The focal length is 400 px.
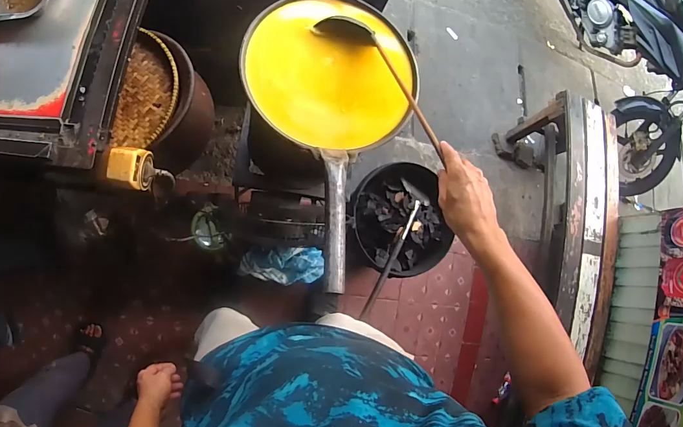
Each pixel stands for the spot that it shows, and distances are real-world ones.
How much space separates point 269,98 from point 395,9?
1.219m

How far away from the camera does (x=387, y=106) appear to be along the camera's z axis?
70.1 cm

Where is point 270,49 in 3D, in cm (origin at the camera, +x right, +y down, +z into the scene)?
(-12.2, -30.0, 67.8)

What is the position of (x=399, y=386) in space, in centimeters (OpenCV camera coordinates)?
(5.6, 15.0, 32.6)

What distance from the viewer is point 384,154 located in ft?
4.843

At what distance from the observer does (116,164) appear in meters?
0.466

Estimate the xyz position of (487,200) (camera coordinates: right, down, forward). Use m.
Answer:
(0.191, -0.016, 0.496)

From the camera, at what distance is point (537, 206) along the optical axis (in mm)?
1579

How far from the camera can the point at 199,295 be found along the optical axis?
3.928ft

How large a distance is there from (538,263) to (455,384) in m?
0.593

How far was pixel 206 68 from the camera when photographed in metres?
1.155

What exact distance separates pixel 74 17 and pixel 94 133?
0.687ft

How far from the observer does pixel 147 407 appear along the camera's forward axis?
19.83 inches

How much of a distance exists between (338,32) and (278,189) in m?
0.417

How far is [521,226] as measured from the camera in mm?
1560

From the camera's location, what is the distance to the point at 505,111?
1646 mm
